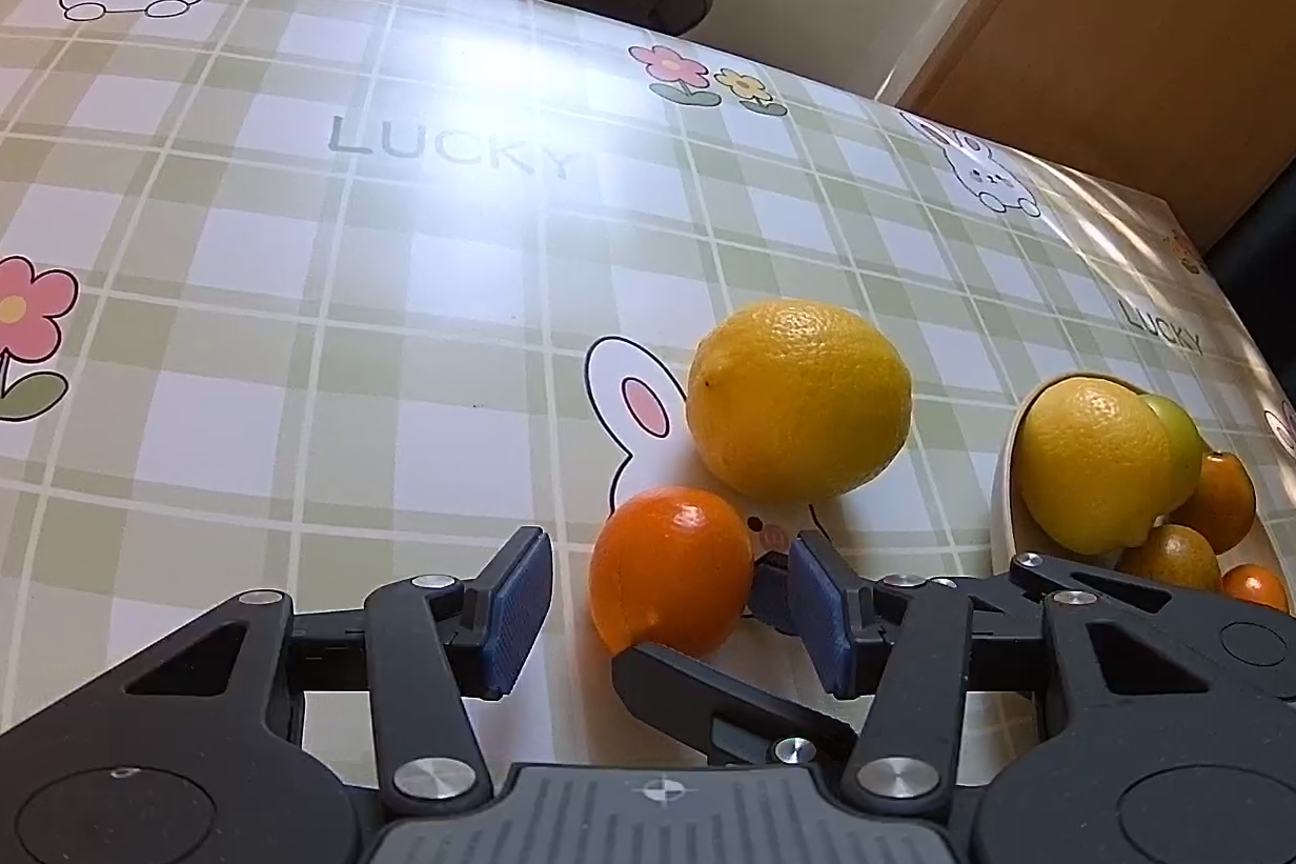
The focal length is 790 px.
In the depth comparison of the fruit bowl @ (1006, 521) and the yellow lemon @ (795, 387), the closer one is the yellow lemon.
The breadth of the yellow lemon @ (795, 387) is about 0.06 m.
